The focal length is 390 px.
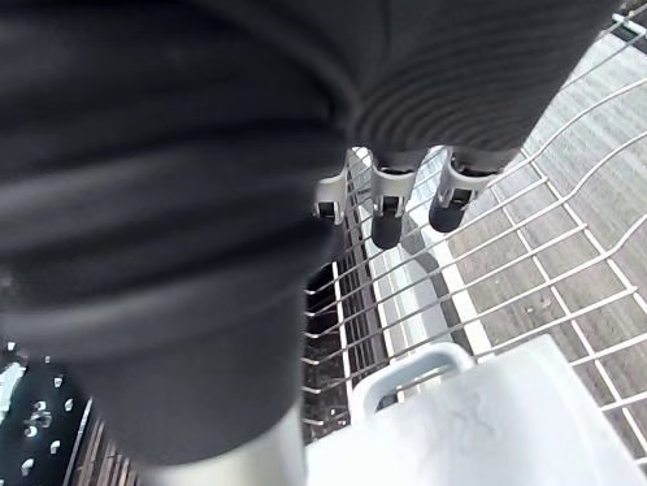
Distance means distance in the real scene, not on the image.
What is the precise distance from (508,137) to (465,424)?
108mm

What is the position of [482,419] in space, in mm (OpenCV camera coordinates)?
(60, 66, 144)

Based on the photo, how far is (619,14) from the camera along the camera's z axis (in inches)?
11.63

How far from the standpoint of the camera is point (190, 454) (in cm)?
6.3

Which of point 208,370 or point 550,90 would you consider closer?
point 208,370

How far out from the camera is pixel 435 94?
7.8cm

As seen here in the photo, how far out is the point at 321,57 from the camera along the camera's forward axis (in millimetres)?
56

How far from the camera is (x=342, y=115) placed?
0.063 meters

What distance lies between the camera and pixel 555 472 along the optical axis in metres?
0.124

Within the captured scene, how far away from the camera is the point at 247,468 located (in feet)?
0.216

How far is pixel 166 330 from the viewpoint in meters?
0.054

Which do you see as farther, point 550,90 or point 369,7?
point 550,90

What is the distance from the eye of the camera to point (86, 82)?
4.5 cm

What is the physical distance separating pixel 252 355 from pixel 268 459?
0.070 ft

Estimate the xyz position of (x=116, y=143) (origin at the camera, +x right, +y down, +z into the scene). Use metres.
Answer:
(-0.025, -0.012, 0.048)

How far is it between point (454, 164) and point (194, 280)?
0.098m

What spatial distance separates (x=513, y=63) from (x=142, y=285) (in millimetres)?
73

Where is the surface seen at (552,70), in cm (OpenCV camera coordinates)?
(4.3, -3.2, 7.4)

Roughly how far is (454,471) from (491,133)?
0.385 ft
